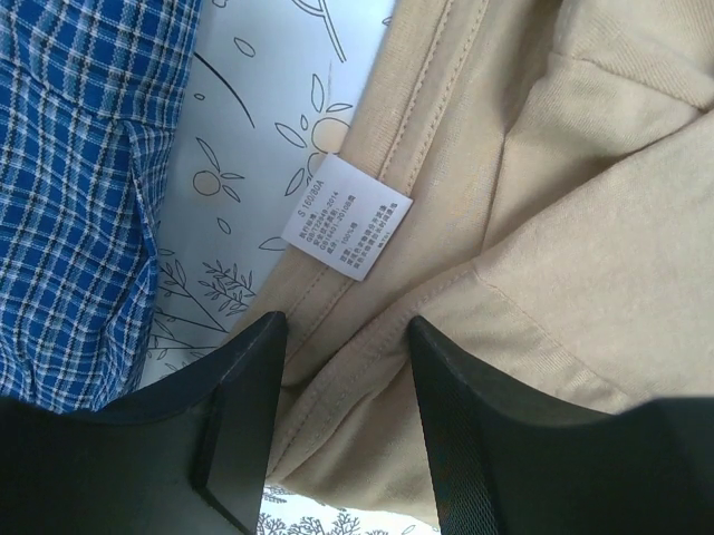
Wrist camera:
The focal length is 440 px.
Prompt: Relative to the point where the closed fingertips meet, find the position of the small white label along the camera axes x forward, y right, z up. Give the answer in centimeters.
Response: (-1.2, 0.1, 3.5)

